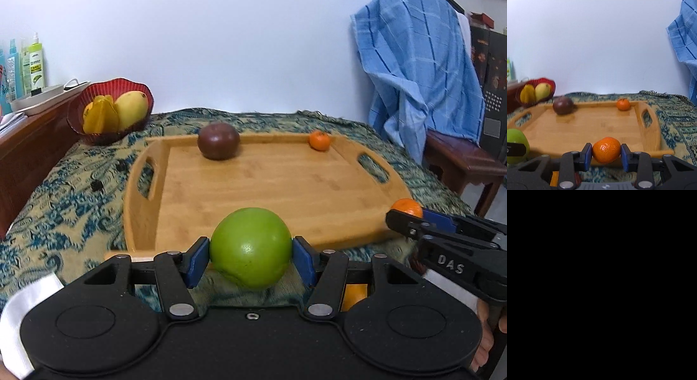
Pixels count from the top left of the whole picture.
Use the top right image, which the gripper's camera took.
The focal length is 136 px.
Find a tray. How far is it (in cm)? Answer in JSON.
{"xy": [599, 128], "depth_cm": 30.3}
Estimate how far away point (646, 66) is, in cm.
69.6
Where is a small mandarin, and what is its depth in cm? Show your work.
Location: (606, 149)
Edges: (601, 139), (613, 161)
Span in pixels = sqrt((613 - 601)^2 + (161 - 139)^2) = 25 px
Actual span: about 2.6 cm
Depth = focal length * actual span / span in pixels = 136 * 2.6 / 25 = 14.1 cm
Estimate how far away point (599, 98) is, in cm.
58.2
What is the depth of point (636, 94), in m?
0.643
